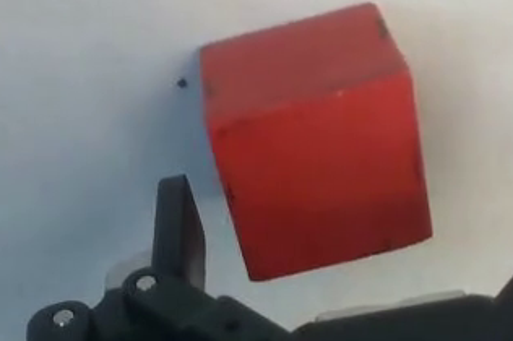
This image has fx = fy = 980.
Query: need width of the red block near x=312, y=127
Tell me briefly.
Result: Looks like 4.8 cm.
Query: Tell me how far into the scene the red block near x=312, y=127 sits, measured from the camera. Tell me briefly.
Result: I'd estimate 23.3 cm.
